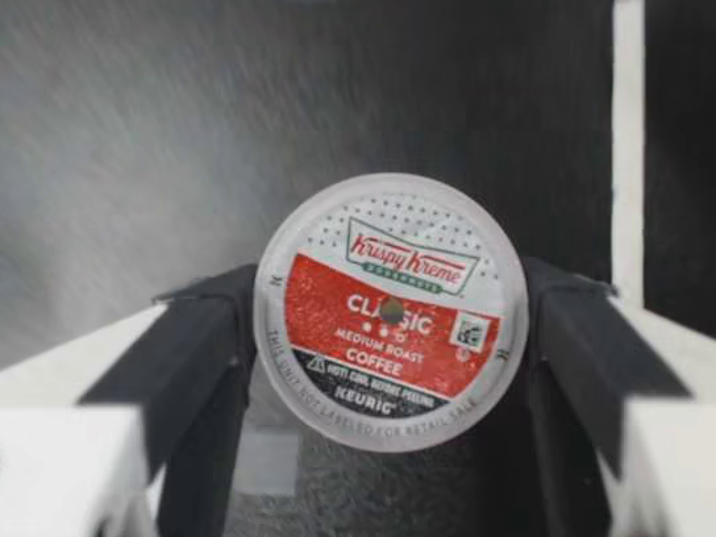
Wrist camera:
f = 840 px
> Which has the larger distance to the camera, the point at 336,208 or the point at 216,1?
the point at 216,1
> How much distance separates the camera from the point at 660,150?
about 10 inches
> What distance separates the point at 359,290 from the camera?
about 5 inches
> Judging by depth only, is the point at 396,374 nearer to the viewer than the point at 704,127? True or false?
true
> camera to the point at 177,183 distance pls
about 11 inches
